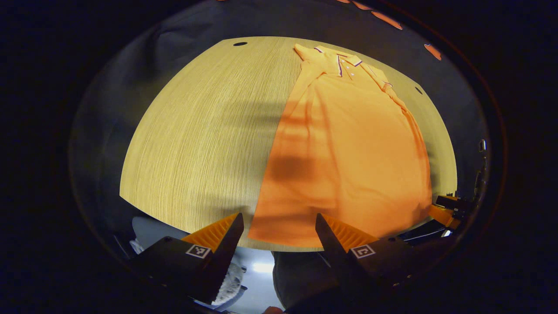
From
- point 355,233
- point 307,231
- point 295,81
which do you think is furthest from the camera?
point 295,81

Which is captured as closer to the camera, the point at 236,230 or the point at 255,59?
the point at 236,230

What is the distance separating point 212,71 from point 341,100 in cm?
33.4

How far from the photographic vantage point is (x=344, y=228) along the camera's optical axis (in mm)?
107

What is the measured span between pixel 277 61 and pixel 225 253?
0.45 m

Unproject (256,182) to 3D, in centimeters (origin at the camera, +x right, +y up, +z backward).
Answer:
(-3.0, -3.8, -18.8)

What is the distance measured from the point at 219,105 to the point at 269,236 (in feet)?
0.86

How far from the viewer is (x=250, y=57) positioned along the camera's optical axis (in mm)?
300

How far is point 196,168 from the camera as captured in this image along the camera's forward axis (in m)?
0.19

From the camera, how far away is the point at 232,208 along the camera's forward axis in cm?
17.4

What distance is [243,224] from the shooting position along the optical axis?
0.15 meters

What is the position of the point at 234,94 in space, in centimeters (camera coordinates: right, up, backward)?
(-8.7, 14.5, -24.1)

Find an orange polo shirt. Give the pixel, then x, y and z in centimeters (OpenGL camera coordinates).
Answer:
[349, 148], at (11.8, 2.0, -20.8)

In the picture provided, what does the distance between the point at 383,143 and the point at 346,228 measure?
0.21 m

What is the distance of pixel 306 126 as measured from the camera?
0.22m

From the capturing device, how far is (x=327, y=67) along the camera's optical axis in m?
0.29

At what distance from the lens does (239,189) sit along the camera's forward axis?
0.18m

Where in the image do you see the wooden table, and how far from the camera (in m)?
(200,131), 0.211 m

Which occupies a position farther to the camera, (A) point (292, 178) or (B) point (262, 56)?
(B) point (262, 56)
